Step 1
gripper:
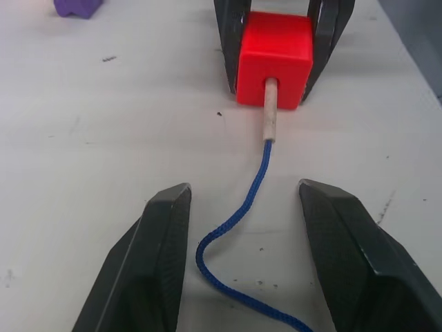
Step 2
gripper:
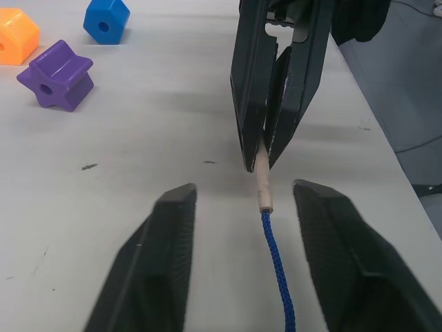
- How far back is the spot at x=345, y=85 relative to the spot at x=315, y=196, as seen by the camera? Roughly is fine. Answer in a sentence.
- The spot at x=345, y=85 is more remote from the camera than the spot at x=315, y=196 by 11 centimetres.
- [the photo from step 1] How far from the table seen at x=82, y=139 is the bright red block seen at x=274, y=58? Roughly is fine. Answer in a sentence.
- The Euclidean distance from the bright red block seen at x=274, y=58 to the table seen at x=82, y=139 measures 9 centimetres.
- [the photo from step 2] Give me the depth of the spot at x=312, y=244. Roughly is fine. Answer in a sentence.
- The estimated depth of the spot at x=312, y=244 from the camera is 8 centimetres.
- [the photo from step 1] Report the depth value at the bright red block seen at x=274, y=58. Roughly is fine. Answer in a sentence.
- The photo places the bright red block seen at x=274, y=58 at a depth of 11 centimetres.
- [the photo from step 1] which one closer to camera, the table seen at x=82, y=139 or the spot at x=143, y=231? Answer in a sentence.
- Comparing the table seen at x=82, y=139 with the spot at x=143, y=231, the nearer to the camera is the spot at x=143, y=231.
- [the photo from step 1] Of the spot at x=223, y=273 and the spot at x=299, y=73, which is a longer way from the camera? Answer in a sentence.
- From the camera's viewpoint, the farther of the spot at x=223, y=273 and the spot at x=299, y=73 is the spot at x=299, y=73.
